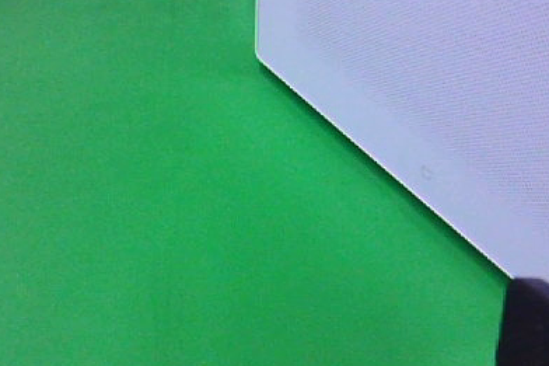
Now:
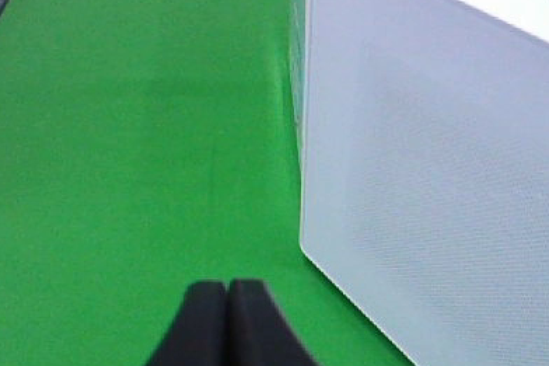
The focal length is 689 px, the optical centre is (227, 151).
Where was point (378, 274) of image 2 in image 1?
[324, 66]
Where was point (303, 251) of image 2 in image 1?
[258, 58]
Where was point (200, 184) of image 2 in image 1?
[162, 7]
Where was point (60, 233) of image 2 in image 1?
[28, 50]
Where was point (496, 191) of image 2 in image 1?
out of view
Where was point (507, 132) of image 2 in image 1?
out of view
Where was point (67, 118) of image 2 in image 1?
out of view
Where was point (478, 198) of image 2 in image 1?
out of view
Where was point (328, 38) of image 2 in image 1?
out of view
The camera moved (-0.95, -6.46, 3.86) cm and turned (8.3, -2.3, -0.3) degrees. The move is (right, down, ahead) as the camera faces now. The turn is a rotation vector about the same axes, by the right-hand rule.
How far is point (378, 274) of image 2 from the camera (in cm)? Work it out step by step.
Same point in image 1: (324, 66)
Lens distortion: small
With the camera's turn undone = (324, 66) rotated by (-8.3, 2.3, 0.3) degrees = (352, 167)
Disparity in y = 167 - 274 = -107 px
Pixels from centre = 167 - 151 = 16 px
Depth = (focal length * move down - pixels from centre * move ahead) / disparity = (689 * (-6.46) - 16 * 3.86) / (-107) = (-4450.94 - 61.76) / (-107) = -4512.7 / (-107) = 42.2 cm
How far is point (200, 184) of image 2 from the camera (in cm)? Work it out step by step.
Same point in image 1: (162, 7)
Lens distortion: small
With the camera's turn undone = (162, 7) rotated by (-8.3, 2.3, 0.3) degrees = (191, 109)
Disparity in y = 109 - 184 = -75 px
Pixels from centre = 109 - 151 = -42 px
Depth = (focal length * move down - pixels from centre * move ahead) / disparity = (689 * (-6.46) - (-42) * 3.86) / (-75) = (-4450.94 - (-162.12)) / (-75) = -4288.82 / (-75) = 57.2 cm
